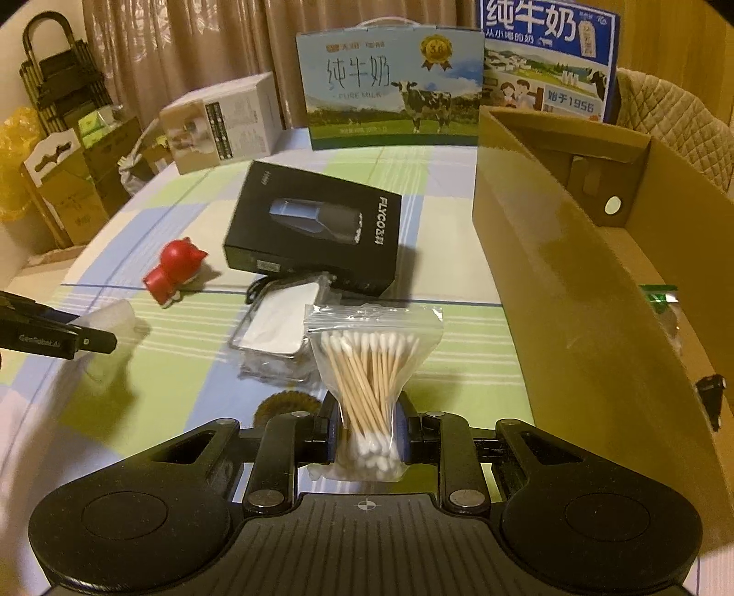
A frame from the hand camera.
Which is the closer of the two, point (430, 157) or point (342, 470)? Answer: Point (342, 470)
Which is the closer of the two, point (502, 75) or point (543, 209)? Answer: Point (543, 209)
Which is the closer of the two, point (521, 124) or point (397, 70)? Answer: Point (521, 124)
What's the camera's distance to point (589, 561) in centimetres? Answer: ~3.5 centimetres
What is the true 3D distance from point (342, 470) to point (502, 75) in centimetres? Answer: ~57.4 centimetres
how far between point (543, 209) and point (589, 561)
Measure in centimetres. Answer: ~16.8 centimetres
